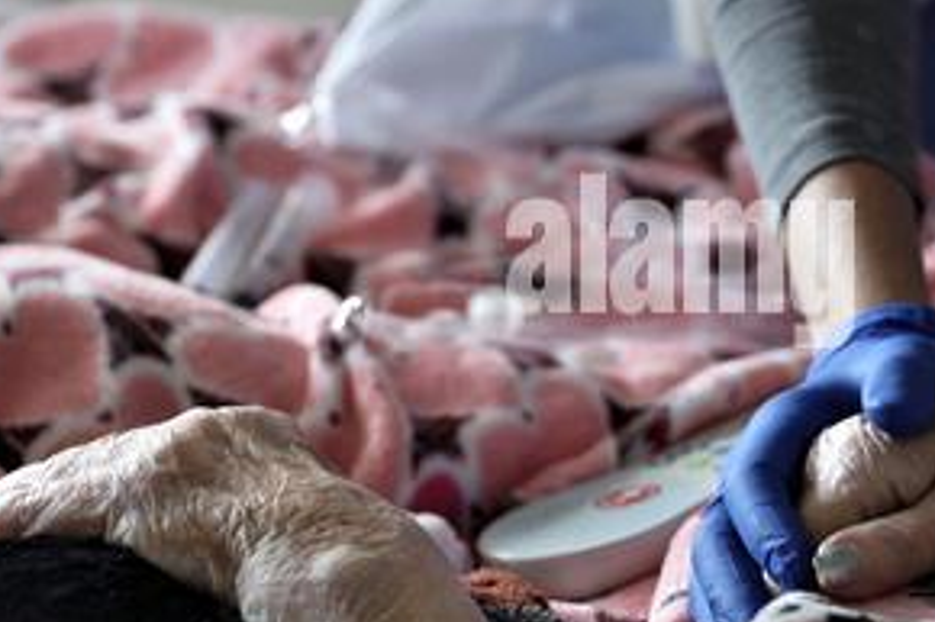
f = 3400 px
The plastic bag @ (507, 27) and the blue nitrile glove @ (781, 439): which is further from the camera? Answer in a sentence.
Between the blue nitrile glove @ (781, 439) and the plastic bag @ (507, 27), the one that lies farther from the camera is the plastic bag.

